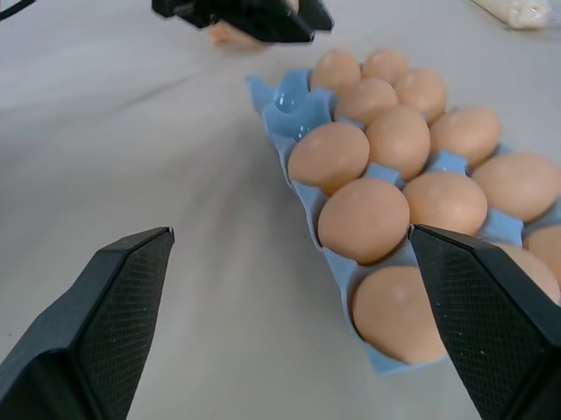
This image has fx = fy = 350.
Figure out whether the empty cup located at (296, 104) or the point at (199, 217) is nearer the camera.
point at (199, 217)
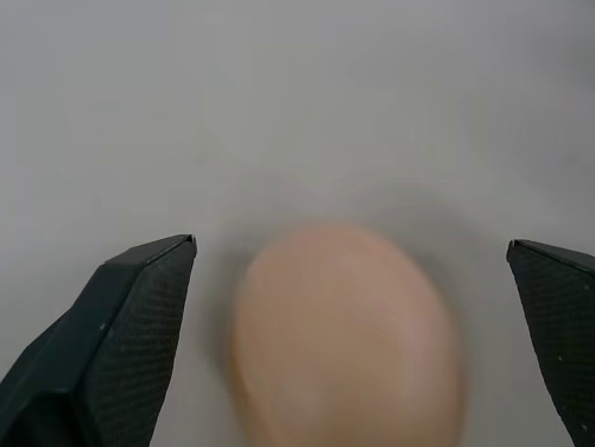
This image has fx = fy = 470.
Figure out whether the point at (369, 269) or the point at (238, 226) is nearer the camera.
point at (369, 269)
